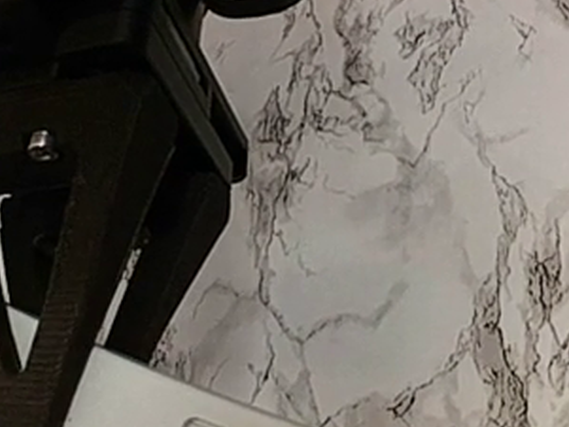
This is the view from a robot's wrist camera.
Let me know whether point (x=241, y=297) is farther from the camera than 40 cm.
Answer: nope
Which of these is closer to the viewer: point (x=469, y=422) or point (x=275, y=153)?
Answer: point (x=469, y=422)
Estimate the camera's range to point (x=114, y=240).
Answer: 12.7 cm
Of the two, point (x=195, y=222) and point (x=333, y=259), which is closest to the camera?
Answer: point (x=195, y=222)
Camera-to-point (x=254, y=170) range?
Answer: 35.2 cm
